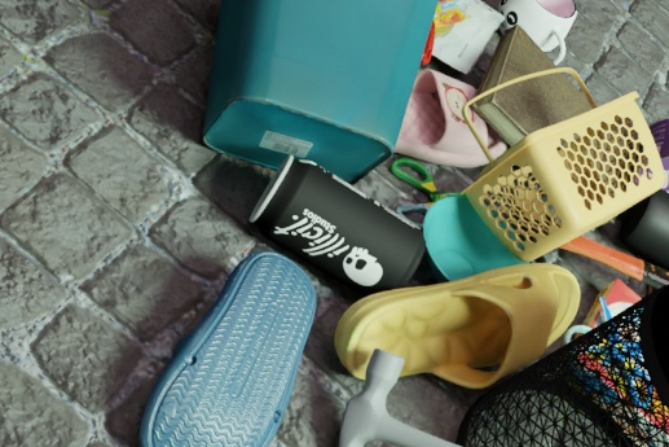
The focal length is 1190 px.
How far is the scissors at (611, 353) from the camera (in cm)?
117.7
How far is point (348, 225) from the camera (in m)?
1.033
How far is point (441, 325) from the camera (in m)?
1.034
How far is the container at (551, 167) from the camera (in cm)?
118.4
